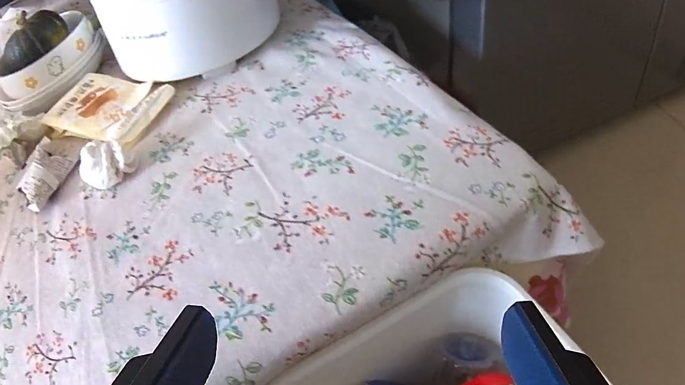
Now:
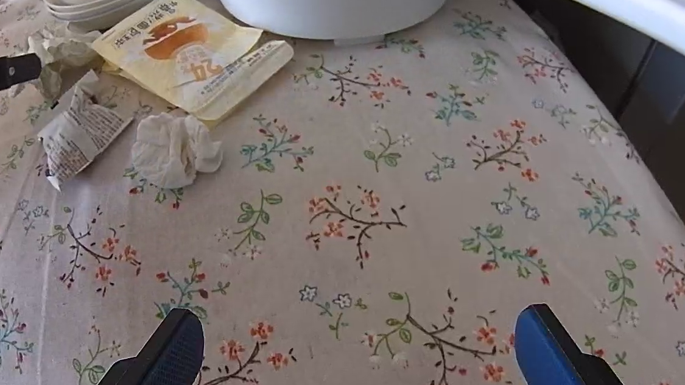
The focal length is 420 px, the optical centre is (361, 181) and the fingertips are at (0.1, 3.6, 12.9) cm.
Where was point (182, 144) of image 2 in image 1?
[110, 156]
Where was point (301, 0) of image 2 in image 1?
[170, 54]
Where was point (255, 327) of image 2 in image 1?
[167, 244]
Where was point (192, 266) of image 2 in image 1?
[126, 225]
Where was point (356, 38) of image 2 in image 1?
[214, 69]
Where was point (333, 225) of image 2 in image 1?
[208, 178]
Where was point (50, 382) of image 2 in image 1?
[46, 322]
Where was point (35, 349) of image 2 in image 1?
[34, 307]
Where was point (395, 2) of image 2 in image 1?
[233, 37]
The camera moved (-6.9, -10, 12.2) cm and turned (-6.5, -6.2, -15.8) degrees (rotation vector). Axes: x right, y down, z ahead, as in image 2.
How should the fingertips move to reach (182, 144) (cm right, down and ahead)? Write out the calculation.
Match in image 1: (110, 156)
Lens distortion: too large to triangulate
Depth by eye ≈ 24.2 cm
Right of the camera ≈ -11.0 cm
Down from the camera ≈ -2.3 cm
From the fingertips = (right, down, depth) - fingertips = (-11.0, -2.3, 24.2) - (0.1, 3.6, 12.9) = (-11.1, -5.9, 11.3) cm
Is that point where the fingertips would close? no
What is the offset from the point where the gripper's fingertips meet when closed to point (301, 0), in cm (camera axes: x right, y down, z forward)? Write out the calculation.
Match in image 1: (170, 54)
Lens distortion: too large to triangulate
Depth by eye ≈ 28.8 cm
Right of the camera ≈ -4.4 cm
Down from the camera ≈ -13.4 cm
From the fingertips = (right, down, depth) - fingertips = (-4.4, -13.4, 28.8) - (0.1, 3.6, 12.9) = (-4.5, -17.0, 15.9) cm
Is that point where the fingertips would close? no
